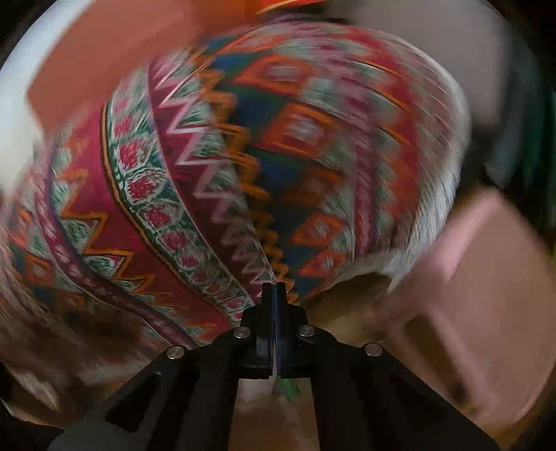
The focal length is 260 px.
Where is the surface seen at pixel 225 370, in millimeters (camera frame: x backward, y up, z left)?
(-48, -36, 12)

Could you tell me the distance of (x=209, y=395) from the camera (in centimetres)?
4.0

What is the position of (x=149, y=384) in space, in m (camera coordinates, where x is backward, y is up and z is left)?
(-0.042, -0.041, 0.034)

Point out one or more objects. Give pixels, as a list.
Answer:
- pink box (87, 51)

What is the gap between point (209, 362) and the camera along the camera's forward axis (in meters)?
0.05

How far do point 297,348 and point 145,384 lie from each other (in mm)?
48

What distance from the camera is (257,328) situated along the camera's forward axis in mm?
70

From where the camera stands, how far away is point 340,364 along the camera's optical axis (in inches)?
1.97

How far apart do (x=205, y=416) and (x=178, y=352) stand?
0.079 feet

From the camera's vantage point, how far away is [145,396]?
38mm

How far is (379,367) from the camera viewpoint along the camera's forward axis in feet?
0.15

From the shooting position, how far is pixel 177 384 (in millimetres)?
43

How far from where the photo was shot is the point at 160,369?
0.151 feet

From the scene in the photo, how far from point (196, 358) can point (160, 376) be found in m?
0.01
